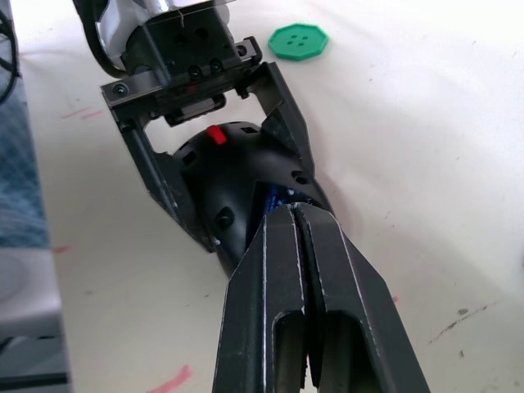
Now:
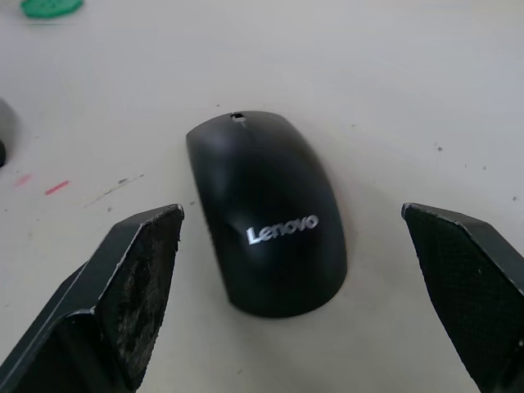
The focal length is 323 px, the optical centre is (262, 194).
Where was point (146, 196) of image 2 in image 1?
[503, 342]
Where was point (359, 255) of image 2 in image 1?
out of view
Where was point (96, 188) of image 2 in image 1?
[434, 316]
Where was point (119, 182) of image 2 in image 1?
[460, 312]
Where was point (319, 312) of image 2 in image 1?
out of view
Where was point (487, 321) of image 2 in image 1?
on the gripper
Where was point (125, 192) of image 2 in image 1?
[473, 330]
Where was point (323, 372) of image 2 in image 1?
out of view
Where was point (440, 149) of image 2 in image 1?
out of view
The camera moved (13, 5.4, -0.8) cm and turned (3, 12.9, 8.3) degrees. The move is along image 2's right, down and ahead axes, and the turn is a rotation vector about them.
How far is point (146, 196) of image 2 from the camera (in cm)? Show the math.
Match in image 1: (503, 342)
Lens distortion: small
Without the rotation = (503, 342) rotated by (-3, -12.9, -8.3) degrees = (425, 314)
Parallax in x = 425 - 146 = 279 px
Pixels from centre = 425 - 262 = 163 px
Depth = (focal length * move right - pixels from centre * move ahead) / parallax = (323 * 13 - 163 * (-0.8)) / 279 = (4199 - (-130.4)) / 279 = 4329.4 / 279 = 15.5 cm
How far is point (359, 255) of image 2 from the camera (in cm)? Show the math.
Match in image 1: out of view, so can't triangulate
Depth: about 13.3 cm
